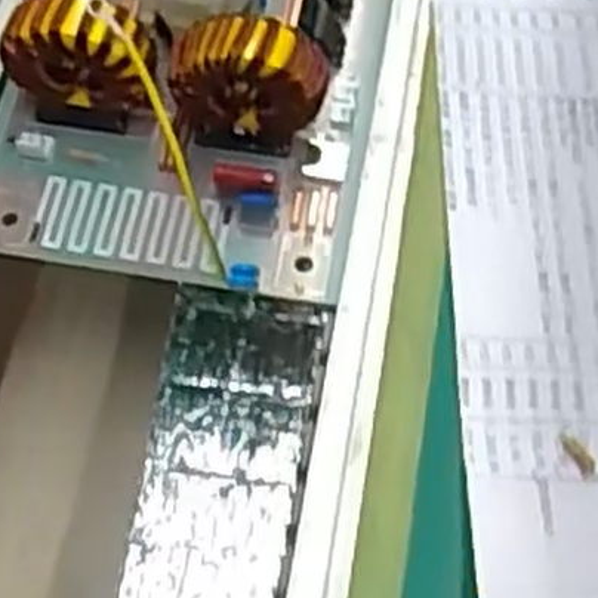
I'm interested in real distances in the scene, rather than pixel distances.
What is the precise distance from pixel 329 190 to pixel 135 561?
0.16 metres

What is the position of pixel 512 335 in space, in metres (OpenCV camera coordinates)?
(0.065, 0.011, 0.363)

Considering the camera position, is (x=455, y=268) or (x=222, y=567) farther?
(x=222, y=567)

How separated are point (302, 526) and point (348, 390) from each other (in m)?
0.04

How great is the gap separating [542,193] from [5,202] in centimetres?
18.2

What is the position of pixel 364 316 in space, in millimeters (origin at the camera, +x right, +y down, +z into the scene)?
(21, 5, 372)

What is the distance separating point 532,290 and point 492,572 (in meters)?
0.09

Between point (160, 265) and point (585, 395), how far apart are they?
141 mm

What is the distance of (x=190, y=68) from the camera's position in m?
0.37

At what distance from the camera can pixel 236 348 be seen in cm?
48.0

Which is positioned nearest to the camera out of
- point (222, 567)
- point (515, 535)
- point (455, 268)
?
point (515, 535)

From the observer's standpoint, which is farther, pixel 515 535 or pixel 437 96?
pixel 437 96

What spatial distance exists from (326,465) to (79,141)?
0.478 ft

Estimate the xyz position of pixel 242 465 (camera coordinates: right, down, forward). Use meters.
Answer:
(-0.022, 0.064, 0.460)

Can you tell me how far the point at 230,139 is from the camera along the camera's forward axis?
40.3 cm

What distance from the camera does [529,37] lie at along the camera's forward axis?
40.9 cm

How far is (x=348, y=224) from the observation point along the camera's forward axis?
393 mm

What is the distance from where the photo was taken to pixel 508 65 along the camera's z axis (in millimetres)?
402

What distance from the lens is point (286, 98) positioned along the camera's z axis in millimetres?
382

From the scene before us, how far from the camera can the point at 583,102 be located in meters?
0.40

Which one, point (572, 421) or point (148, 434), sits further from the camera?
point (148, 434)

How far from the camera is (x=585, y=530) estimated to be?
0.34 m

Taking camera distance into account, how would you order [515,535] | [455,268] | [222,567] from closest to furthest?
1. [515,535]
2. [455,268]
3. [222,567]
